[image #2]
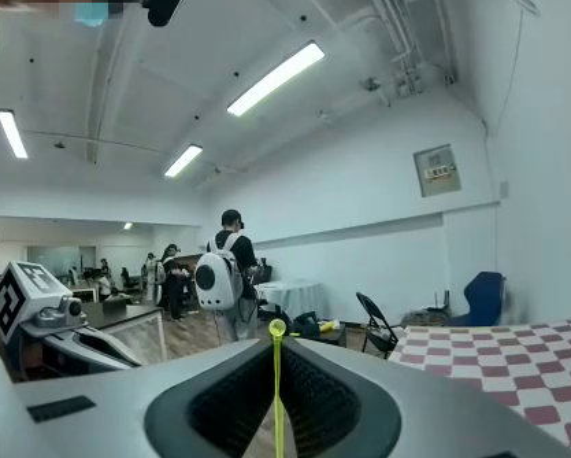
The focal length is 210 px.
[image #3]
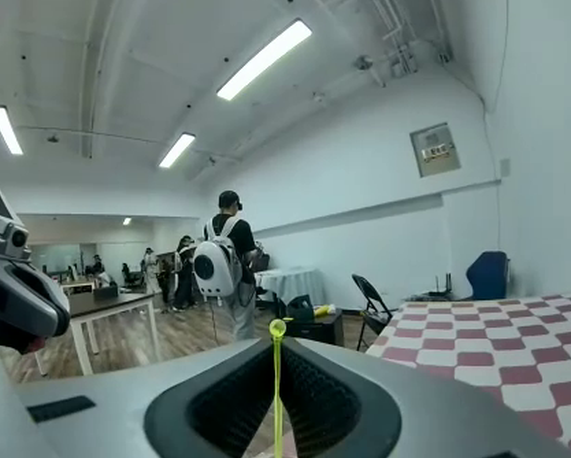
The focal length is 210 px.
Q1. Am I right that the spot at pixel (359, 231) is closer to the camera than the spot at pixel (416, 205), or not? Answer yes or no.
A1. no

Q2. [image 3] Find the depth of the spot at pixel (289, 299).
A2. 2.53 metres

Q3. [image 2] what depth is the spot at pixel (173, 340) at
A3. 2.60 metres

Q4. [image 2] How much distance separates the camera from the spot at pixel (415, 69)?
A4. 1.83 metres

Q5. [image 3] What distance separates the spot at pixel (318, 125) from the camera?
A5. 2.99 metres

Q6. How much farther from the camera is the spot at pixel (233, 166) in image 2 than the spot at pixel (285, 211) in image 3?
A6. 0.62 metres

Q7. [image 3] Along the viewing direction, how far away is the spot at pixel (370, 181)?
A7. 2.55 metres

